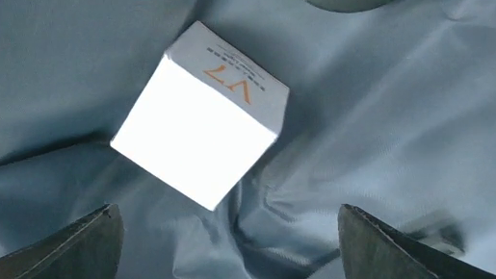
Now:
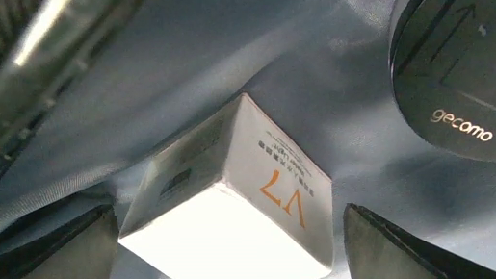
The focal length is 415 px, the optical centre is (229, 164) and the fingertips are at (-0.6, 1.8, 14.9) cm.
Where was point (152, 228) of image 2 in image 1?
[130, 118]
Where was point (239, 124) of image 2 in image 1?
[186, 33]
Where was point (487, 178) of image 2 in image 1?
[384, 30]
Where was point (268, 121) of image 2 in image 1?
[219, 39]
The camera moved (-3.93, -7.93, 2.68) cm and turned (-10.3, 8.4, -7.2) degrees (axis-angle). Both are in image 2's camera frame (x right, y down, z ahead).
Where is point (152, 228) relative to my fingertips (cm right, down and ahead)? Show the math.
In image 1: (130, 118)
Lens distortion: small
Without the rotation = (130, 118) rotated by (10.3, -8.4, 7.2) degrees = (69, 19)
Parallax in y = 19 - 228 = -209 px
Pixels from centre = 19 - 164 = -145 px
Depth = (focal length * move down - pixels from centre * move ahead) / parallax = (415 * (-7.93) - (-145) * 2.68) / (-209) = (-3290.95 - (-388.6)) / (-209) = -2902.35 / (-209) = 13.9 cm
Right of the camera = (x - centre x) * depth / focal length = (152 - 229) * 13.9 / 415 = -2.6 cm
Down from the camera = (y - centre y) * depth / focal length = (228 - 164) * 13.9 / 415 = 2.1 cm
From the fingertips = (right, down, depth) - fingertips = (-2.6, 2.1, 13.9) - (-0.6, 1.8, 14.9) = (-2.0, 0.3, -1.0) cm
If I closed now, would that point be between the fingertips? yes
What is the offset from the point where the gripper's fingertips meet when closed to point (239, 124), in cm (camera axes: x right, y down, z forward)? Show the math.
In image 1: (186, 33)
Lens distortion: small
Without the rotation = (186, 33) rotated by (10.3, -8.4, 7.2) degrees = (141, -69)
Parallax in y = -69 - 124 = -193 px
Pixels from centre = -69 - 164 = -233 px
Depth = (focal length * move down - pixels from centre * move ahead) / parallax = (415 * (-7.93) - (-233) * 2.68) / (-193) = (-3290.95 - (-624.44)) / (-193) = -2666.51 / (-193) = 13.8 cm
Right of the camera = (x - centre x) * depth / focal length = (239 - 229) * 13.8 / 415 = 0.3 cm
Down from the camera = (y - centre y) * depth / focal length = (124 - 164) * 13.8 / 415 = -1.3 cm
From the fingertips = (right, down, depth) - fingertips = (0.3, -1.3, 13.8) - (-0.6, 1.8, 14.9) = (0.9, -3.1, -1.1) cm
If I closed now, would that point be between the fingertips? no
